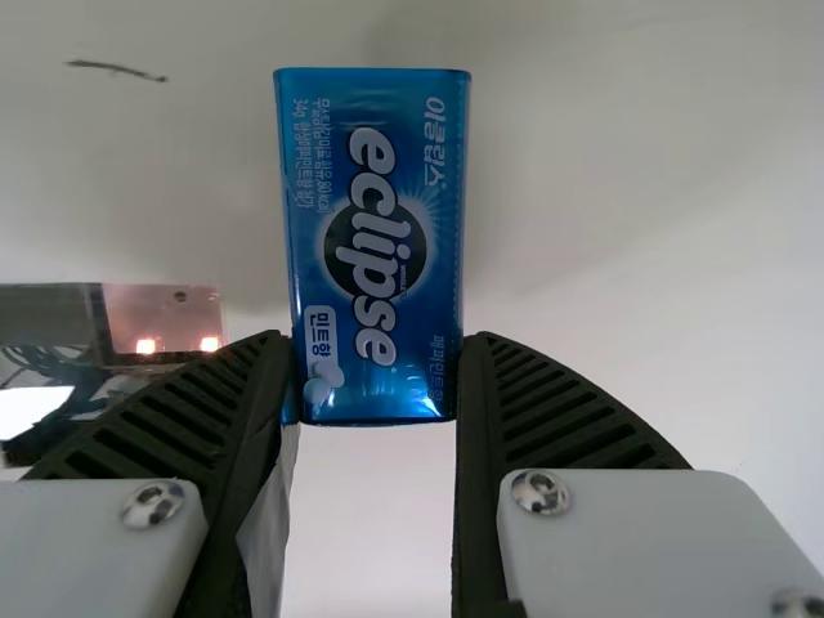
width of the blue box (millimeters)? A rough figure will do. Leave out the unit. 37
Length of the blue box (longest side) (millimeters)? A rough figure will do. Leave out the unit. 77
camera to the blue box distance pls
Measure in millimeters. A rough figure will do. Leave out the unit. 108
